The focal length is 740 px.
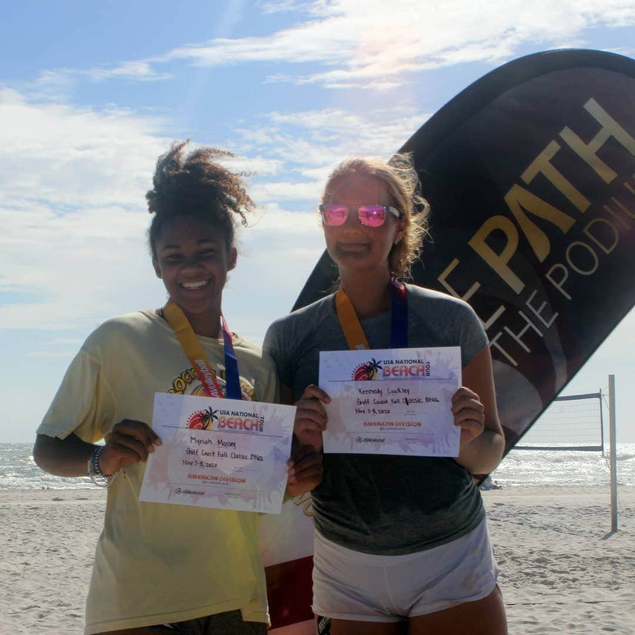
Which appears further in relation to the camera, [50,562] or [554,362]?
[50,562]

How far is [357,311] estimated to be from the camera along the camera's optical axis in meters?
2.17

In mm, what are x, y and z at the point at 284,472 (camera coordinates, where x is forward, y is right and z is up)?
(1907, -84, -397)

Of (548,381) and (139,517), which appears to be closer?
(139,517)

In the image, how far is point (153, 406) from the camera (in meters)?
1.87

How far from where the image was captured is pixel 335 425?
1978 mm

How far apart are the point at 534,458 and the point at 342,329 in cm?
3179

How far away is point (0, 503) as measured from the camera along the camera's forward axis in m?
14.8

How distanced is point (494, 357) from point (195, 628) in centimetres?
259

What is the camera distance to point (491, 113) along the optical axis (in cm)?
417

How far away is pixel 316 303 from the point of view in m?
2.26

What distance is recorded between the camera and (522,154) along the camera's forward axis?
412 centimetres

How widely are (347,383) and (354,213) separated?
0.49 metres

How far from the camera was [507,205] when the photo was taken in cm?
405

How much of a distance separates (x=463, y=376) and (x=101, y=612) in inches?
43.5

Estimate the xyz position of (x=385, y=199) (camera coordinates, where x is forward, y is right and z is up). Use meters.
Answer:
(2.15, 0.20, 0.34)

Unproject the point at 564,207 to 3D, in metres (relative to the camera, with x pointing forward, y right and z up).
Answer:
(4.11, 1.36, 0.61)

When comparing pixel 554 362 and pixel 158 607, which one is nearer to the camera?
pixel 158 607

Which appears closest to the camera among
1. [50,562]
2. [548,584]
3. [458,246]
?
[458,246]

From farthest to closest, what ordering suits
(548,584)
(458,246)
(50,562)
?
(50,562) → (548,584) → (458,246)

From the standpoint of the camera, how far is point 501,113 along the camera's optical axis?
4.17 m

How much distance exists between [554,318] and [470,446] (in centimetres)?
234

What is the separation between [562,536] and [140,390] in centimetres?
834
